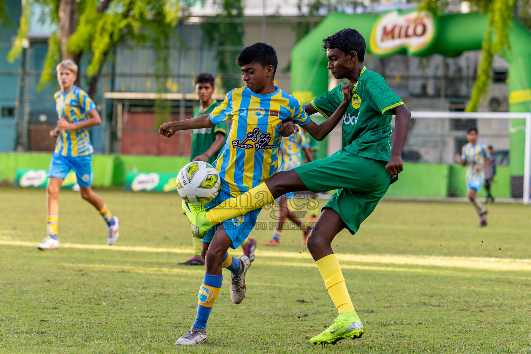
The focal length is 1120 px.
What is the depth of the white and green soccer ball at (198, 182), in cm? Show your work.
Endpoints: (176, 182), (220, 182)
True size ≈ 26.9 cm
Size in the image = 220 − 176 = 44 px
Distance from the camera = focal length × true size ÷ size in the image = 1120 × 26.9 ÷ 44 = 684.7 cm
